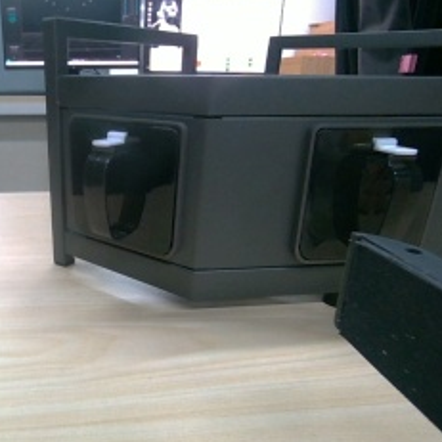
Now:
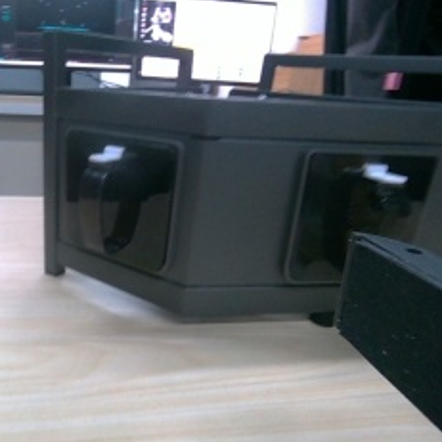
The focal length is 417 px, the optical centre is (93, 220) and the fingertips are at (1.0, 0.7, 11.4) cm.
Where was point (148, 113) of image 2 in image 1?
[149, 95]
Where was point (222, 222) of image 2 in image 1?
[229, 203]
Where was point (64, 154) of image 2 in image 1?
[68, 142]
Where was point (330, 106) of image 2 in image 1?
[335, 78]
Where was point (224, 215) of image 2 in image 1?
[231, 195]
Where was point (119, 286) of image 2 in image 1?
[128, 272]
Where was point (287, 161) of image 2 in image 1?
[293, 138]
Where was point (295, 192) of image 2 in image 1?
[303, 170]
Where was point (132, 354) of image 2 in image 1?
[142, 339]
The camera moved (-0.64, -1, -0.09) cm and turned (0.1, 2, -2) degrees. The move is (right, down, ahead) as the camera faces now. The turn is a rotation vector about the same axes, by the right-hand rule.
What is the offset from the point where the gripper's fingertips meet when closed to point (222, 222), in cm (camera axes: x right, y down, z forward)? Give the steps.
In image 1: (229, 203)
Lens distortion: small
Corrected for the turn = (229, 203) rotated by (-0.1, -2, 2) degrees = (214, 208)
Shift in y = 208 - 222 = -14 px
Pixels from centre = 208 - 220 = -12 px
Depth = (focal length * move down - pixels from centre * move ahead) / shift = (417 * (-1) - (-12) * (-0.09)) / (-14) = (-417 - 1.08) / (-14) = -418.08 / (-14) = 29.9 cm
Right of the camera = (x - centre x) * depth / focal length = (222 - 93) * 29.9 / 417 = 9.2 cm
Down from the camera = (y - centre y) * depth / focal length = (222 - 220) * 29.9 / 417 = 0.1 cm
From the fingertips = (right, down, depth) - fingertips = (9.2, 0.1, 29.9) - (1.0, 0.7, 11.4) = (8.2, -0.6, 18.5) cm
Between the fingers? no
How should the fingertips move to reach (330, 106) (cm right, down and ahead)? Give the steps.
In image 1: (335, 78)
Lens distortion: small
Corrected for the turn = (335, 78) rotated by (-0.1, -2, 2) degrees = (320, 90)
Shift in y = 90 - 106 = -16 px
Pixels from centre = 90 - 220 = -130 px
Depth = (focal length * move down - pixels from centre * move ahead) / shift = (417 * (-1) - (-130) * (-0.09)) / (-16) = (-417 - 11.7) / (-16) = -428.7 / (-16) = 26.8 cm
Right of the camera = (x - centre x) * depth / focal length = (330 - 93) * 26.8 / 417 = 15.2 cm
Down from the camera = (y - centre y) * depth / focal length = (106 - 220) * 26.8 / 417 = -7.3 cm
From the fingertips = (right, down, depth) - fingertips = (15.2, -7.3, 26.8) - (1.0, 0.7, 11.4) = (14.2, -8.0, 15.4) cm
Between the fingers? no
